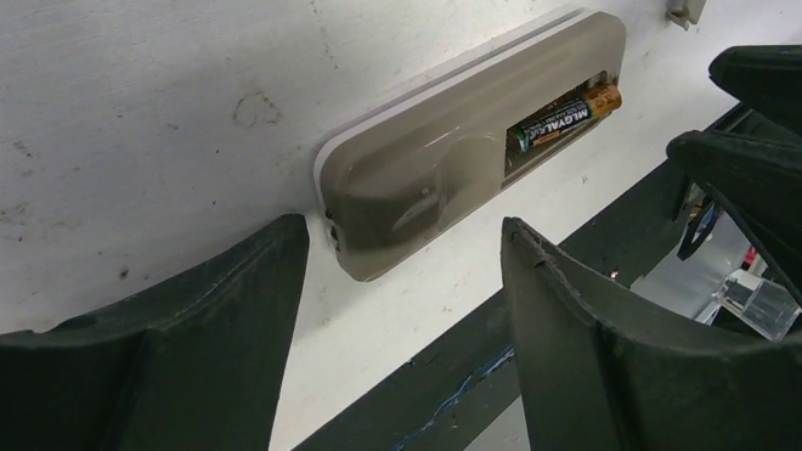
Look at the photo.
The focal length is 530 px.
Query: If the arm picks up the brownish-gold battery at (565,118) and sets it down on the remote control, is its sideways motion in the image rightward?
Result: no
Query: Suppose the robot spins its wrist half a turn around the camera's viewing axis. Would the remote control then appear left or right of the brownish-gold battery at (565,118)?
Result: right
